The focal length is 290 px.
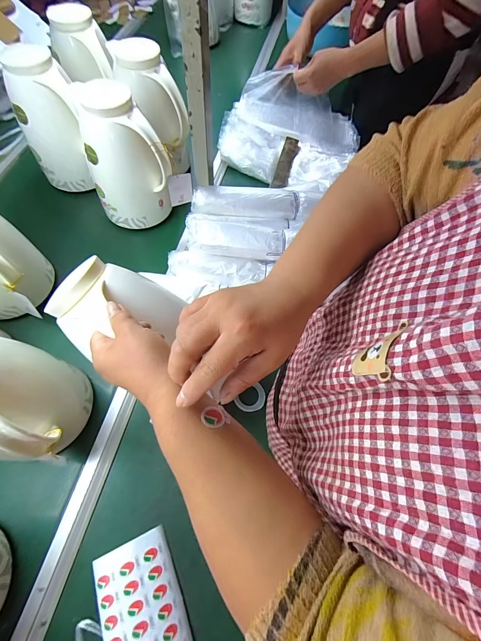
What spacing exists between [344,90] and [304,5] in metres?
0.543

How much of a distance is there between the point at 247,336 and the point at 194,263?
40.3 cm

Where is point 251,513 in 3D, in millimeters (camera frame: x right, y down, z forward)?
(8, 141, 210)

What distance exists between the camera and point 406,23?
0.610 metres

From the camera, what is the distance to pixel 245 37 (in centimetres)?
124.0

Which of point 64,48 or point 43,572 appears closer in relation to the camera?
point 43,572

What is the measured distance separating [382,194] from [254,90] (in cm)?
77.5

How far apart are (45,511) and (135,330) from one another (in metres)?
0.404

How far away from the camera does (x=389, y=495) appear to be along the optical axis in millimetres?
174

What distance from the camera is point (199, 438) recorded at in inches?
9.09

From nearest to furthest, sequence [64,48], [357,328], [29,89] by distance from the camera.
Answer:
[357,328] → [29,89] → [64,48]

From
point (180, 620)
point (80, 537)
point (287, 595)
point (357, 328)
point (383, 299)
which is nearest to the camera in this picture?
point (287, 595)

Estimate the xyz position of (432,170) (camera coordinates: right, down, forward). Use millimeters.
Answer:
(163, -127, 243)

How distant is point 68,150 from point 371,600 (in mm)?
848

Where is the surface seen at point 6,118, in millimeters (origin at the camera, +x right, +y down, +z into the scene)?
(-675, -582, 828)

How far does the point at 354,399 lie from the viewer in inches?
9.02

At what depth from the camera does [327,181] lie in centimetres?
73.1

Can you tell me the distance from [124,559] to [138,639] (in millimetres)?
85

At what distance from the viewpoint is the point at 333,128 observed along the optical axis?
86.0 cm

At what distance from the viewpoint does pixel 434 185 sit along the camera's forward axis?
0.246 m

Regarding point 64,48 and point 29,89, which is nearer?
point 29,89

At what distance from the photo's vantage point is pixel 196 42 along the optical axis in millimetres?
409

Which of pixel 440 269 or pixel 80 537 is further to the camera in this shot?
pixel 80 537
